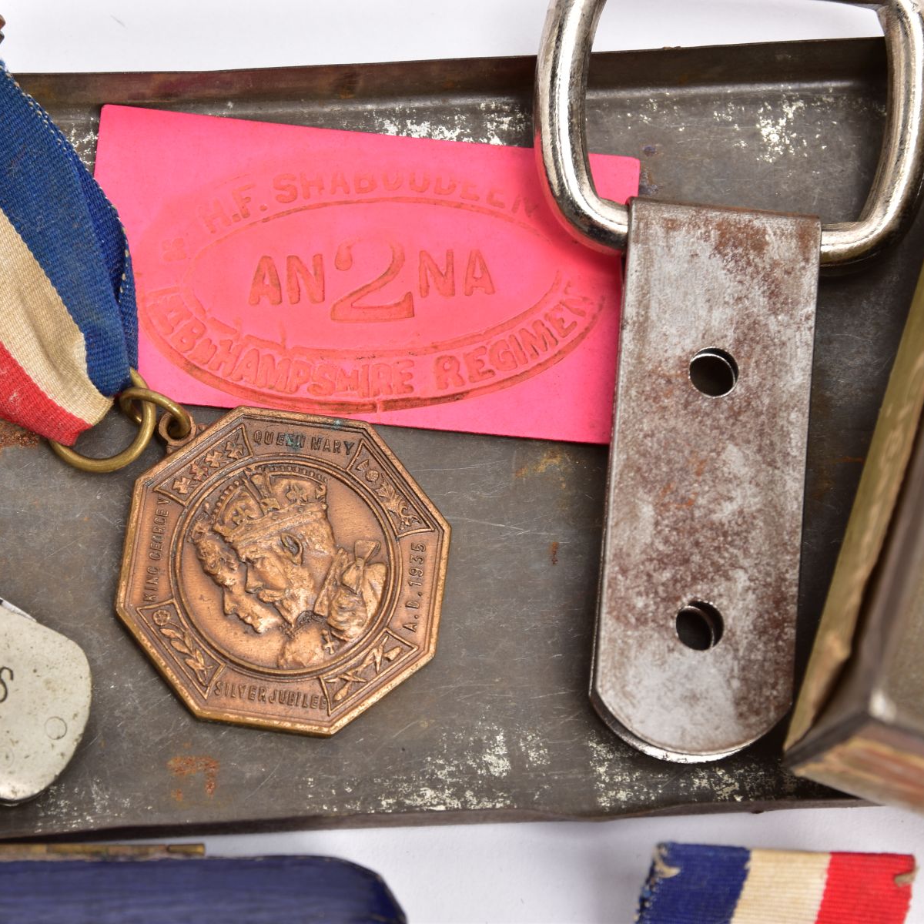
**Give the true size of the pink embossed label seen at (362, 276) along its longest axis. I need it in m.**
0.063 metres

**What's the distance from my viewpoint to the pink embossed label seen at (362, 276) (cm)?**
18.4 centimetres

